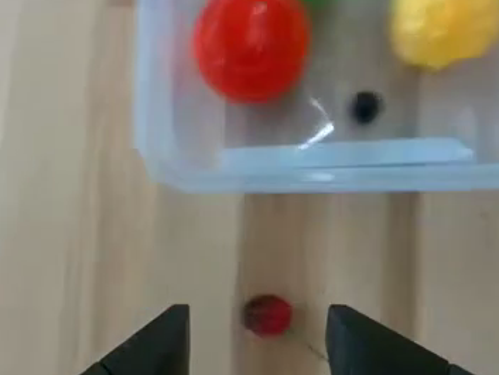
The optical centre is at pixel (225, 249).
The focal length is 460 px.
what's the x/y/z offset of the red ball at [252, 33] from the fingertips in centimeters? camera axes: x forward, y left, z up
(9.1, -0.2, 11.4)
